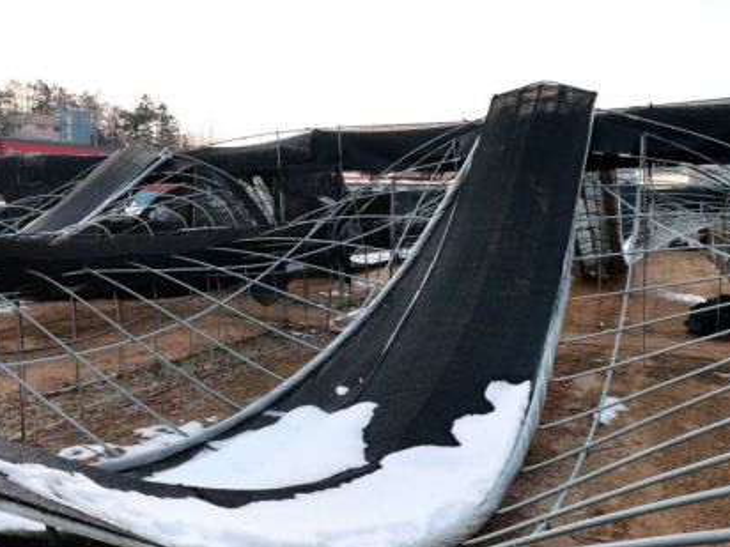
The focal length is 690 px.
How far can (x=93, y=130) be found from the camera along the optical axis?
40.6 meters

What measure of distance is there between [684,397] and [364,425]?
12.5ft

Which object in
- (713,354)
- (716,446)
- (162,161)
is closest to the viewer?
(716,446)

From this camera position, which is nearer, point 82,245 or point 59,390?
point 82,245

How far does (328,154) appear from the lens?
34.3 feet

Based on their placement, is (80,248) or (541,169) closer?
(80,248)

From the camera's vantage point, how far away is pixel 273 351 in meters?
8.27

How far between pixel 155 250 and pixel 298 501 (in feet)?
12.9

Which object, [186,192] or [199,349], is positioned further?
[186,192]

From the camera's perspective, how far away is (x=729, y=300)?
910cm

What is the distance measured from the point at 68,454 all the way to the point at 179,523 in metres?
2.88

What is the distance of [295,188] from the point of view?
11119mm

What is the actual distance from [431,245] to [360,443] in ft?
9.37

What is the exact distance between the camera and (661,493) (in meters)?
4.64

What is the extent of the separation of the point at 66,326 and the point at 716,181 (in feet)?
27.5

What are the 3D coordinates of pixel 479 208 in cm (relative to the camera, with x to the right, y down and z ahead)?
(105, -63, 677)

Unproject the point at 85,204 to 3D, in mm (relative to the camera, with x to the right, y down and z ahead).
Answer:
(-4454, -1107, 10382)

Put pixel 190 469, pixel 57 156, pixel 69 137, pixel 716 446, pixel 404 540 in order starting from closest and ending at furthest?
pixel 404 540 → pixel 190 469 → pixel 716 446 → pixel 57 156 → pixel 69 137

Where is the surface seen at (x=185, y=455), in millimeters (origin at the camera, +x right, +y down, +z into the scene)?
(-1030, 1043, 3815)

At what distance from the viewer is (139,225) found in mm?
9598

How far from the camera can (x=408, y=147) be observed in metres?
9.86

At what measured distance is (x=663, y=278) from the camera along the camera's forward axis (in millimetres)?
15121

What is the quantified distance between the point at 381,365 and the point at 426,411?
697 mm
